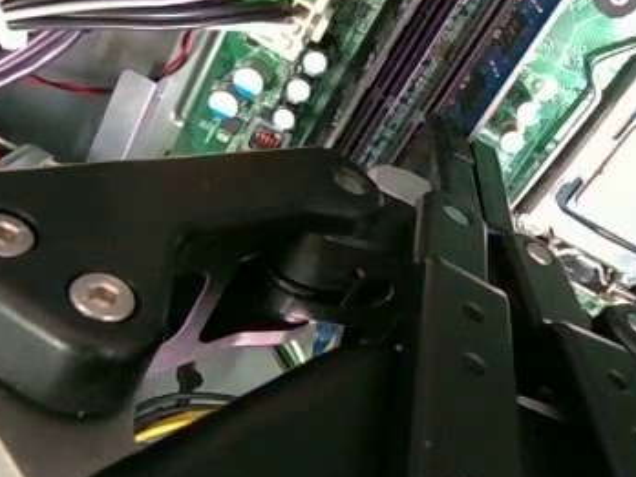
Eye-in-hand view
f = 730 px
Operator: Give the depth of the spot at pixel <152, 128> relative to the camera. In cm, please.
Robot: It's roughly 21.8 centimeters from the lens.
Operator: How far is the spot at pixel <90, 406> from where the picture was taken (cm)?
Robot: Depth: 7.7 centimeters.
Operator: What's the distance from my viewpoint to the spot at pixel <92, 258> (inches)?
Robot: The spot at pixel <92, 258> sits about 3.2 inches away.
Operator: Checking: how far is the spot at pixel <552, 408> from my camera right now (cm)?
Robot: It's roughly 9.5 centimeters from the lens.
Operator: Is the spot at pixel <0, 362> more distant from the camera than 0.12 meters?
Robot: no
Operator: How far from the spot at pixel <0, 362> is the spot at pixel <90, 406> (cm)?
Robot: Just about 1.0 centimeters.
